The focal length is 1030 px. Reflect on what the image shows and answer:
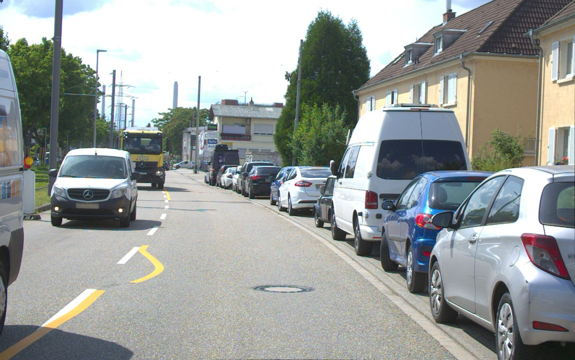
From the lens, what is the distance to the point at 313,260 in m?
15.9

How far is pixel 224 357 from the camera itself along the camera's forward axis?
7.97m

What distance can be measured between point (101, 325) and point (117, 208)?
13.9 meters

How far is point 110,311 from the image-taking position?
10220 millimetres

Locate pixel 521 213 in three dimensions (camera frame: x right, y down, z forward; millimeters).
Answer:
(1602, 248, 6972)

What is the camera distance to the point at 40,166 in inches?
384

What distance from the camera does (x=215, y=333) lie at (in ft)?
29.6

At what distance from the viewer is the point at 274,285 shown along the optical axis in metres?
12.8

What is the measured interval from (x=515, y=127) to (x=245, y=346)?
3693 cm

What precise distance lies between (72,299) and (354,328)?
3330 mm

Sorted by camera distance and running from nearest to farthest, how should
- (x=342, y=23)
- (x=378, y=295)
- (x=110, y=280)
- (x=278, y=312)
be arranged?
(x=278, y=312), (x=378, y=295), (x=110, y=280), (x=342, y=23)

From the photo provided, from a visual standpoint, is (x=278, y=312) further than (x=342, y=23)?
No

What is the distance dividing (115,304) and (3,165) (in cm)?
298

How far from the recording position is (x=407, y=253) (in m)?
13.3

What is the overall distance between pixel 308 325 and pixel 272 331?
20.4 inches

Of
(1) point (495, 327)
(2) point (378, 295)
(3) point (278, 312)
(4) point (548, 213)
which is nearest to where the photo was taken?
(4) point (548, 213)

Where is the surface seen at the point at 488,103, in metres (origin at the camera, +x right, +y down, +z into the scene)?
(8.65, -3.07, 43.77)

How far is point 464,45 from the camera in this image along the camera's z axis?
163 feet

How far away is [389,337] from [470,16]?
51.4 metres

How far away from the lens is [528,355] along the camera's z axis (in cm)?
697

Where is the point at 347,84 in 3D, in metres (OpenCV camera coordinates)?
(4.80, -7.04, 79.02)

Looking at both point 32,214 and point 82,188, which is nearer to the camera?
point 32,214

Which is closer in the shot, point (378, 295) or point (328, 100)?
point (378, 295)
